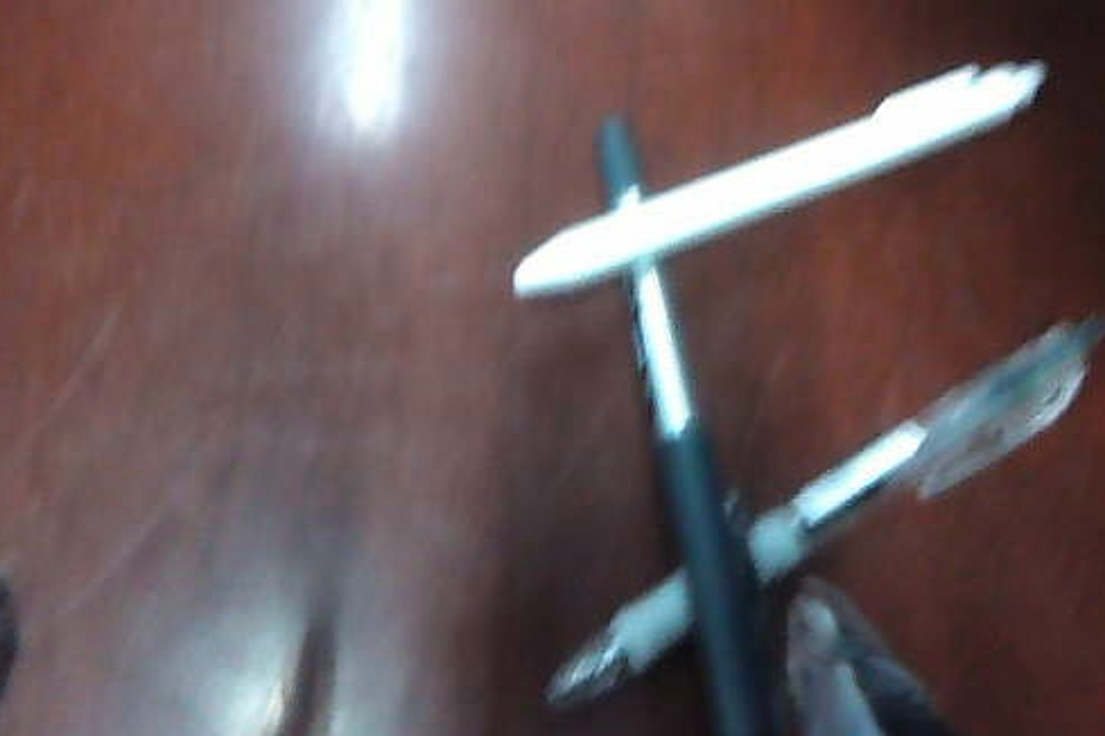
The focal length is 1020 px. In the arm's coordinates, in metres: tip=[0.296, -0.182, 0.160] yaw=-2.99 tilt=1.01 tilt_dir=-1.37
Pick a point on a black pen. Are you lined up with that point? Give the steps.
Black pen: at (676, 445)
Spot straight below the gripper: (491, 712)
Gap right in the picture ≈ 0.036 m
Gap up in the picture ≈ 0.047 m
Picture right, in the arm's axes = (cos(yaw), sin(yaw)) = (cos(-2.99), sin(-2.99)) = (-0.989, -0.151)
Picture up, in the arm's axes = (-sin(yaw), cos(yaw)) = (0.151, -0.989)
Move = gap right * picture right + gap up * picture up = 0.036 * (-0.989, -0.151) + 0.047 * (0.151, -0.989) = (-0.029, -0.052) m
Target = tip + move = (0.296, -0.182) + (-0.029, -0.052) = (0.267, -0.234) m
Length of the move = sqrt((-0.029)^2 + (-0.052)^2) = 0.060 m
Lined up (within 0.02 m)? 0.060 >= 0.02, so no
